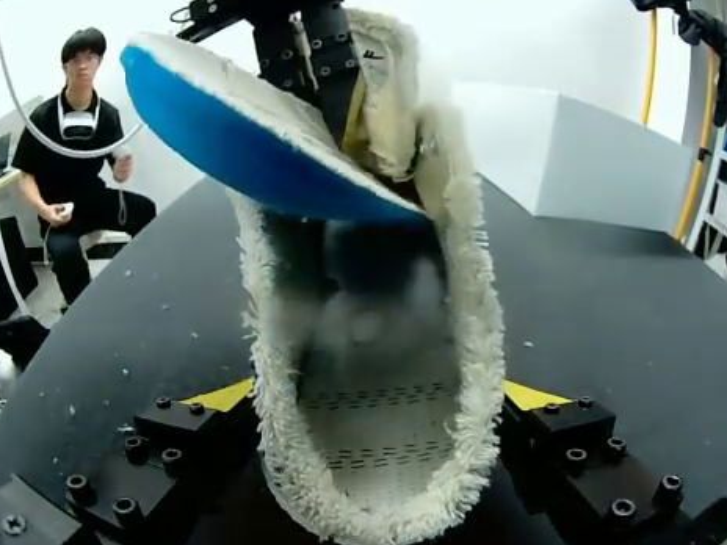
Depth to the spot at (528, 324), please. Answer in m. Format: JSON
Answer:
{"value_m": 0.175}
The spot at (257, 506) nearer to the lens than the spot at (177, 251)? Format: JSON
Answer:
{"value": true}
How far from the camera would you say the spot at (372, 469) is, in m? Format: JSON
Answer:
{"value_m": 0.090}
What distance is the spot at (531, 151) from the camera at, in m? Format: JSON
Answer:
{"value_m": 0.324}
